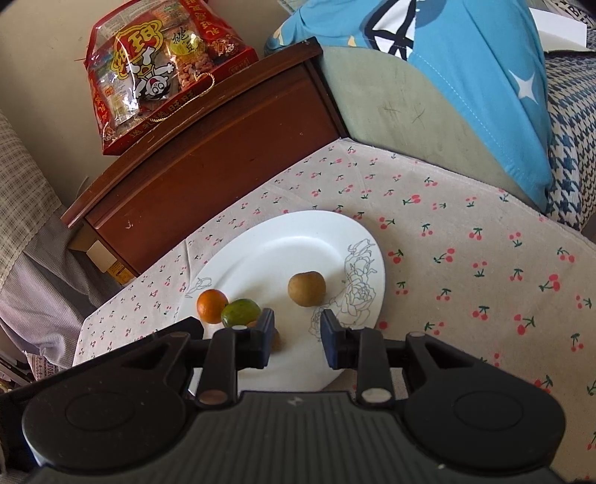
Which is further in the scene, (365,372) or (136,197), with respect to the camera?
(136,197)

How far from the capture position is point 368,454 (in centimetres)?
3.9

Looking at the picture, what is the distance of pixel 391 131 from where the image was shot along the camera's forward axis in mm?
296

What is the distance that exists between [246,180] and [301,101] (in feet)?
0.485

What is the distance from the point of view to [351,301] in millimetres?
189

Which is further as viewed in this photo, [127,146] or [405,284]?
[127,146]

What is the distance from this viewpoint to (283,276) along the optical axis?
249mm

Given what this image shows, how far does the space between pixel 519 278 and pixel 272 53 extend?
2.021ft

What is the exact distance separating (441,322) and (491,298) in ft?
0.126

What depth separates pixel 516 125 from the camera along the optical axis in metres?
0.132

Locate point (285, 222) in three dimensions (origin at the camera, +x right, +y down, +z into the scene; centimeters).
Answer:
(-0.9, -2.9, 28.9)

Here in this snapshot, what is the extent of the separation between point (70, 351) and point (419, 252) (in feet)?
2.213

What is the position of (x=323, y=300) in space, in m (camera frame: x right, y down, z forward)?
(0.023, 0.038, 0.208)

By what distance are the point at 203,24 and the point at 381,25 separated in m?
0.424

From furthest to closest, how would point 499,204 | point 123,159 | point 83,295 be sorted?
point 83,295
point 123,159
point 499,204

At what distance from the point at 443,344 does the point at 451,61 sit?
18.8 cm

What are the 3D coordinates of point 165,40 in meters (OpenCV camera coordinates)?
(-0.255, -0.415, 0.387)

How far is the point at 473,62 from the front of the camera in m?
0.125

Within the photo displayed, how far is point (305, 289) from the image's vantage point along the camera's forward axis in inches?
7.95

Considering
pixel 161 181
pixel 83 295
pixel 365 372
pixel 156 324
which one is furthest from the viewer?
pixel 83 295

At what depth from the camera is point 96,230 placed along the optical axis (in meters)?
0.388

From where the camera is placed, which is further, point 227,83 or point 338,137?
point 338,137

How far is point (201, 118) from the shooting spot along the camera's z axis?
13.52 inches
